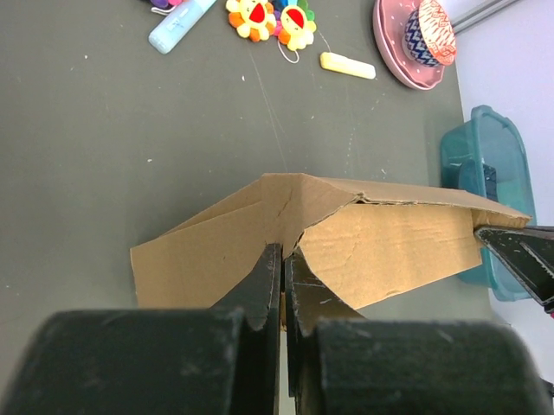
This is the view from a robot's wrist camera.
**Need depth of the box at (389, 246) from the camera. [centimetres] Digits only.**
22.7

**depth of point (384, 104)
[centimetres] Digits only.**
58.3

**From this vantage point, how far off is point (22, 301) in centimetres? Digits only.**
25.3

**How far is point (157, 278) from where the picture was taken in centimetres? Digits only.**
24.5

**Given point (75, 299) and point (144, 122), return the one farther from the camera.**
point (144, 122)

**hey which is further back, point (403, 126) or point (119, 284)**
point (403, 126)

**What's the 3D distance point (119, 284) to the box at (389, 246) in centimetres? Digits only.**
23.0

